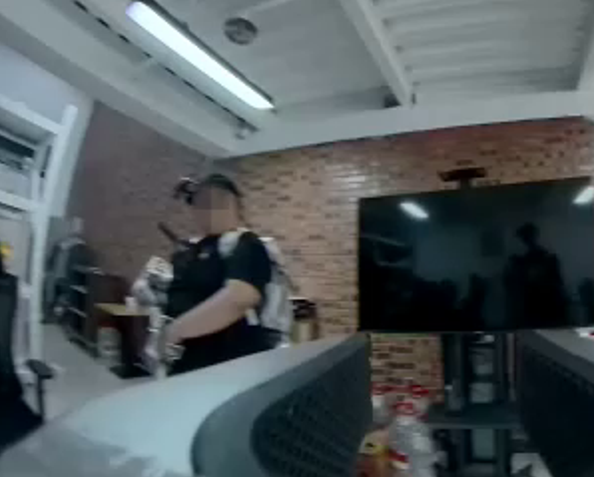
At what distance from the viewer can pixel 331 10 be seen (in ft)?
6.58

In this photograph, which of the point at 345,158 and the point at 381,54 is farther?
the point at 345,158

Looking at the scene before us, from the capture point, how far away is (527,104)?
2128 mm

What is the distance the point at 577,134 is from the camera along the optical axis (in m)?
1.89

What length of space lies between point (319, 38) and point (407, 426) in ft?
10.91

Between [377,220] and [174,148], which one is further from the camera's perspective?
[174,148]

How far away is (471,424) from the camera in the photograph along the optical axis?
184.1 cm

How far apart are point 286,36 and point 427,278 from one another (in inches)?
91.44

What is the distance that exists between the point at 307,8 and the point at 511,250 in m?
2.34

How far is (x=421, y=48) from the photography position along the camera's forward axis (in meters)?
2.26

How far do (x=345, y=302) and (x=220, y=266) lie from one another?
6.411ft

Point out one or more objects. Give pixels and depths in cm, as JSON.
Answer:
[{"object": "black screen", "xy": [483, 256], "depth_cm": 159.9}]

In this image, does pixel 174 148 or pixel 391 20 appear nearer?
pixel 391 20

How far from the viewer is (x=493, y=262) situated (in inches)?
61.38

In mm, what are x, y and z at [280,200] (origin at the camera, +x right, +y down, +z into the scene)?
(-210, -445, 3782)

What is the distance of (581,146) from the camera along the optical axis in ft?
6.13

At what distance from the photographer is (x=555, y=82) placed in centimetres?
194.0

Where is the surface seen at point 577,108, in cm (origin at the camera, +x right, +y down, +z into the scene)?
(258.7, -122.6, 183.1)
